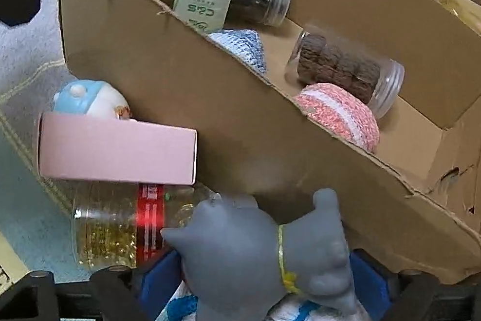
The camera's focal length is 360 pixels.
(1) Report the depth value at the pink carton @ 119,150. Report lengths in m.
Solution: 0.155 m
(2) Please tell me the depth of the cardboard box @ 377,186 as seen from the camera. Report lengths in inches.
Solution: 5.5 in
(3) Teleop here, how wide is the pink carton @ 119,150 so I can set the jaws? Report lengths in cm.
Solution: 2.8 cm
